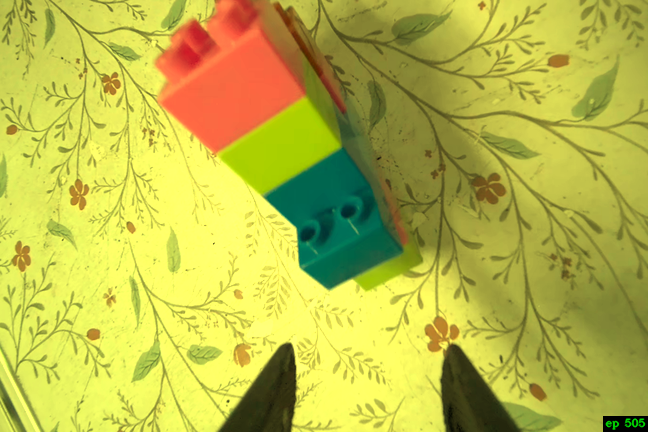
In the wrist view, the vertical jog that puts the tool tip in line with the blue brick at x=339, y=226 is 3 cm up.
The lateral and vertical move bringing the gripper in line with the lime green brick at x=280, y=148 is 3 cm left and 5 cm up.
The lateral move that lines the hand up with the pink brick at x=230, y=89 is 4 cm left.
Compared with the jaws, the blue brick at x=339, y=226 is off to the left.
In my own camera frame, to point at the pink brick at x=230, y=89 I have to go up.
